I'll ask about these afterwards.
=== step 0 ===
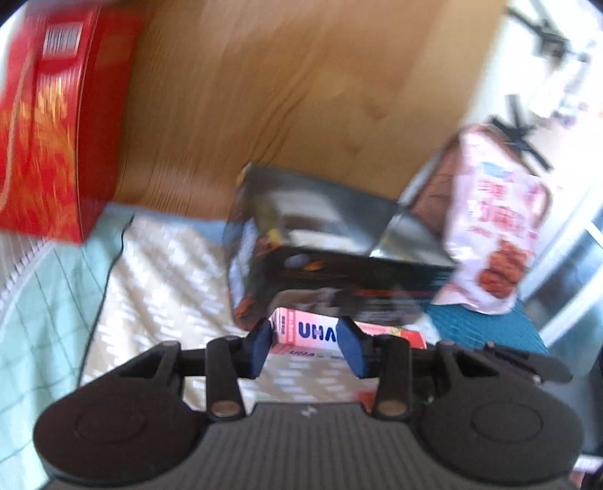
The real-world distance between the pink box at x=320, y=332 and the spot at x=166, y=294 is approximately 12.1 cm.
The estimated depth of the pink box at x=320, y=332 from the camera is 14.9 cm.
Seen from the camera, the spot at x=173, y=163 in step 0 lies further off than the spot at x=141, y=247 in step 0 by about 5.4 cm.
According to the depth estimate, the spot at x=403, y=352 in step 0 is 8.4 cm from the camera.
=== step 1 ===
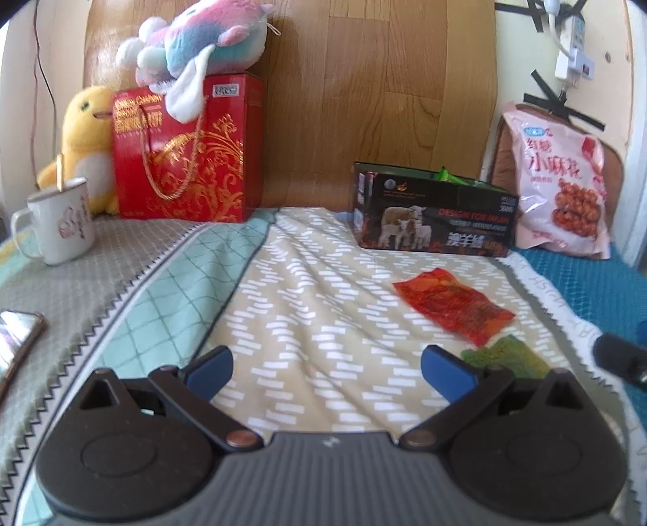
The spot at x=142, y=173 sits 33.1 cm from the camera.
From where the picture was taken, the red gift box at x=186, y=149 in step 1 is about 32.2 cm away.
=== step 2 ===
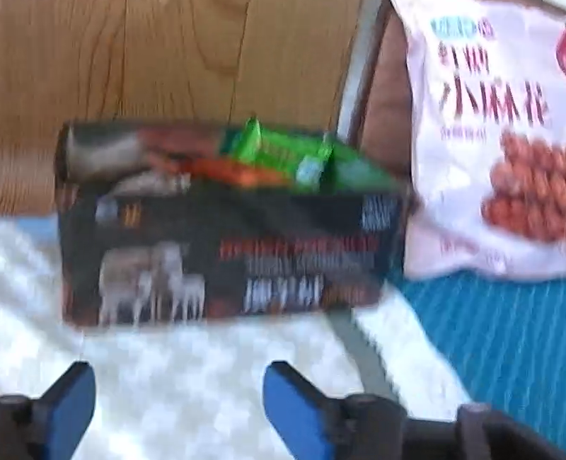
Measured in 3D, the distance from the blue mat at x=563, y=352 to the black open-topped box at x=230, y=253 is 23.5 cm.
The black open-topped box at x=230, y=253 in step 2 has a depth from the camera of 27.8 cm.
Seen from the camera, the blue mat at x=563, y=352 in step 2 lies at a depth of 31.7 cm.
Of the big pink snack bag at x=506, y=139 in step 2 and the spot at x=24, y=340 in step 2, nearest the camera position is the spot at x=24, y=340 in step 2.
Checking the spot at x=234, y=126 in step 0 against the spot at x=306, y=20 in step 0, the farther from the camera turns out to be the spot at x=234, y=126 in step 0.
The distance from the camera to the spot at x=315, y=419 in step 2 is 10.1 cm.
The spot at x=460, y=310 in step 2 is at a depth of 33.8 cm.
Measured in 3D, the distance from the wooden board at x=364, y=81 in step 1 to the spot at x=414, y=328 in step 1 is 35.4 cm.
